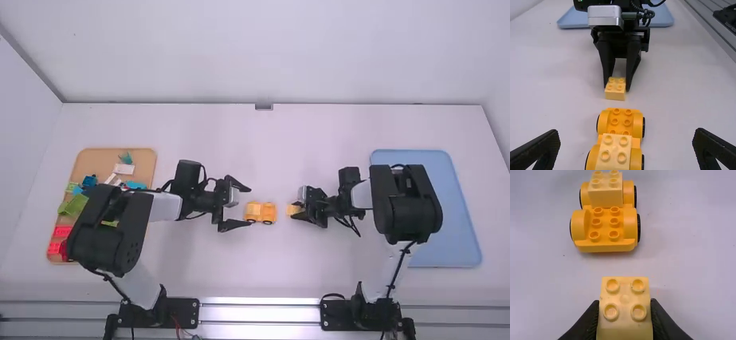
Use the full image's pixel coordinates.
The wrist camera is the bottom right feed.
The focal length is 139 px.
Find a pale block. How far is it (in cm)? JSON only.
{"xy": [625, 329], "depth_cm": 7.7}
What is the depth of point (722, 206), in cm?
16.8
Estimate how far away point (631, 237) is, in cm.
11.6
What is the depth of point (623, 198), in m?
0.141
